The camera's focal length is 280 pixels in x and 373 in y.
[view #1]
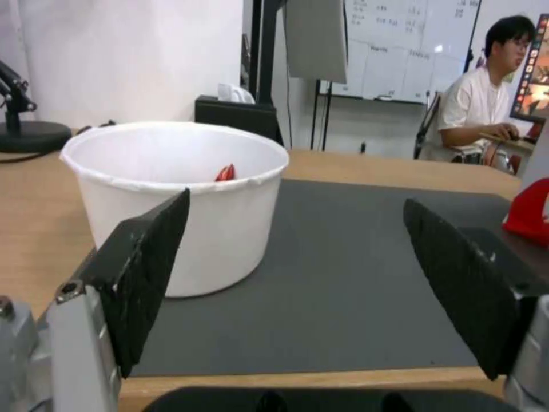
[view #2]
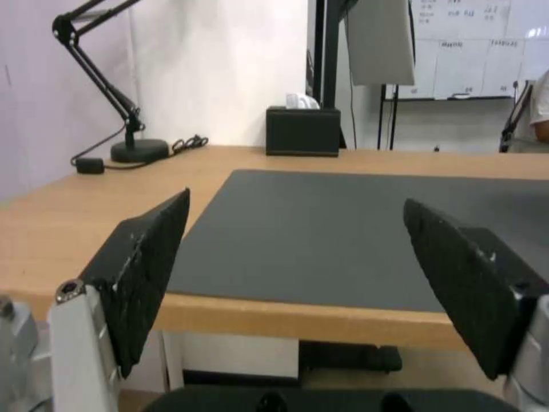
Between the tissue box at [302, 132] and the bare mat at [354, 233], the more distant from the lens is the tissue box.
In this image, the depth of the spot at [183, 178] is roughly 23.8 inches.
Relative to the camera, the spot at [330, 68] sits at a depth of 37.9 inches.
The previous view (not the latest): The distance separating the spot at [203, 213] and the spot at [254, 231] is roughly 2.7 inches.
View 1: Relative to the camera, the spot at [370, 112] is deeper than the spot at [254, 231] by 112.2 inches.
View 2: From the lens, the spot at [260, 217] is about 17.2 inches away.
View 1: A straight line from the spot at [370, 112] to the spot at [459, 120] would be 51.9 inches long.
